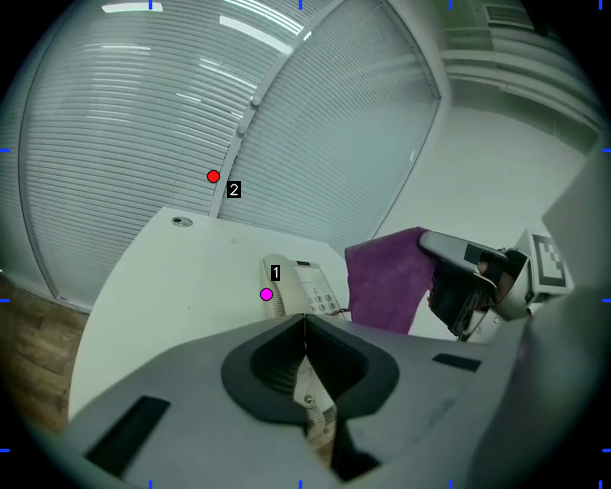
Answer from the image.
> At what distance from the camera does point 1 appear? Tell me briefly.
Looks like 25.5 cm.
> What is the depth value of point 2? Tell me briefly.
That's 42.2 cm.
